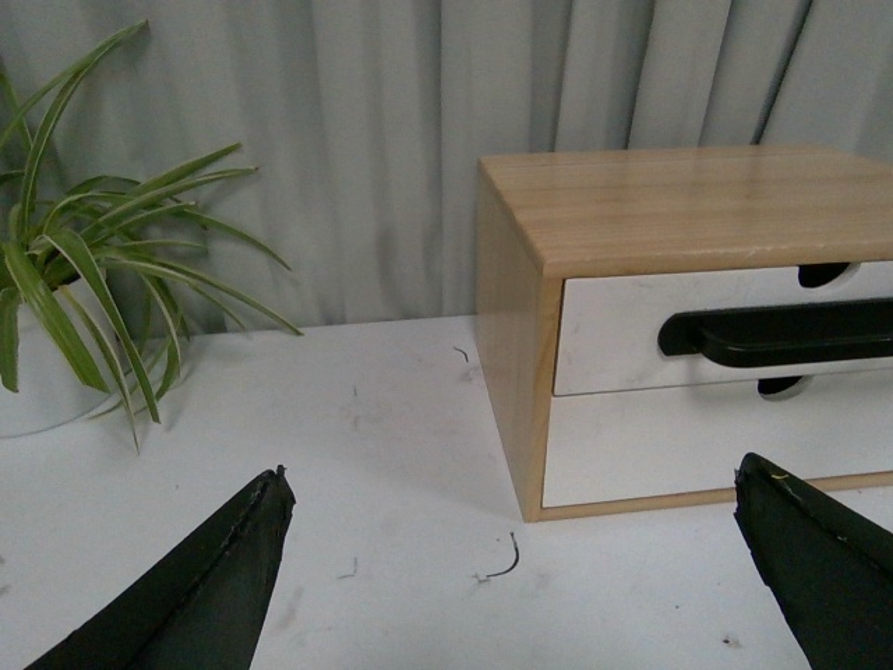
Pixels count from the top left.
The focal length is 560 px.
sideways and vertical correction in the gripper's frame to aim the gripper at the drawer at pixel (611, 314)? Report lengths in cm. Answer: right by 8.6 centimeters; down by 7.5 centimeters
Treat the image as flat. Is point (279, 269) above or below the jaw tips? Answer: above
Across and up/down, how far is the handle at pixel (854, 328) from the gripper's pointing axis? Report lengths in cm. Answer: right by 22.3 centimeters; down by 8.0 centimeters
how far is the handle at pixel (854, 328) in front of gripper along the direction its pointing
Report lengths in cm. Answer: 19.7 centimeters
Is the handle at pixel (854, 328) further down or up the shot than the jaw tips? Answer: up
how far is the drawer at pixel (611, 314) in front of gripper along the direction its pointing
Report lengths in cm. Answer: 20.5 centimeters
